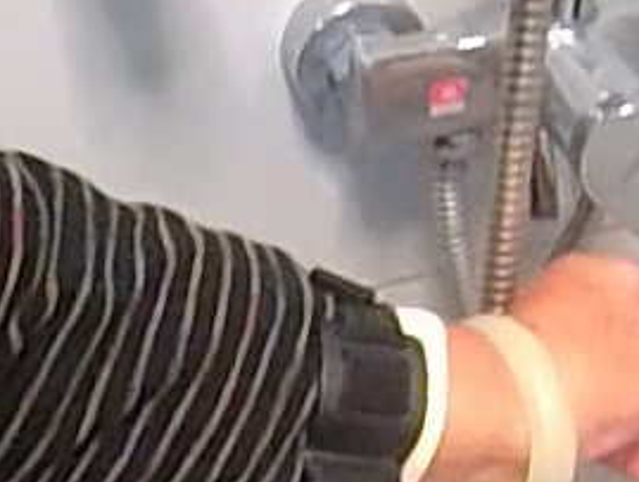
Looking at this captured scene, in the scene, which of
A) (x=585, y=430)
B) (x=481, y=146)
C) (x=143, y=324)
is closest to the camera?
(x=143, y=324)

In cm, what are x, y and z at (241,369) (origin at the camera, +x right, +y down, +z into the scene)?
(-2.2, 3.7, 38.9)

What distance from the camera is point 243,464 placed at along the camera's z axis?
1.290 ft

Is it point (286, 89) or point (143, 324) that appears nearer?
point (143, 324)

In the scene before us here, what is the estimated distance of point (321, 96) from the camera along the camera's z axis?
1.795ft

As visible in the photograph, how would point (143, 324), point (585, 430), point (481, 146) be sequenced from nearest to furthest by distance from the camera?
point (143, 324)
point (585, 430)
point (481, 146)

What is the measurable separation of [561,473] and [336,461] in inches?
3.11

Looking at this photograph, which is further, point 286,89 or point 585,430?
point 286,89

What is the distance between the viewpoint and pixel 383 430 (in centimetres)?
40.9

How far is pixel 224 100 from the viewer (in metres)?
0.559

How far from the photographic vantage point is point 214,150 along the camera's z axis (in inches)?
22.78

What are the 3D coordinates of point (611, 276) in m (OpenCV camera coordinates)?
(0.100, 0.012, 0.467)

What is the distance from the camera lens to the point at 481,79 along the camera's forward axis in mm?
550

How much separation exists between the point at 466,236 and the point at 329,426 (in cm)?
20.2

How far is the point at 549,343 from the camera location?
45.1cm

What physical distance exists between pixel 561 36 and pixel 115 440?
24.1cm

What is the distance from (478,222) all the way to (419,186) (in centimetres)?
3.1

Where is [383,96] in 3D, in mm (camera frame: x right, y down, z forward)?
(26, -58, 541)

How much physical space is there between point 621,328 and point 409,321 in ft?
0.242

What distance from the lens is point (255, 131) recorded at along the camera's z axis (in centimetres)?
56.8

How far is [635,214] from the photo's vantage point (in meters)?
0.500

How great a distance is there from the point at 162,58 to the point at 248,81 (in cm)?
3.6

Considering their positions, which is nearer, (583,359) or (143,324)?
(143,324)
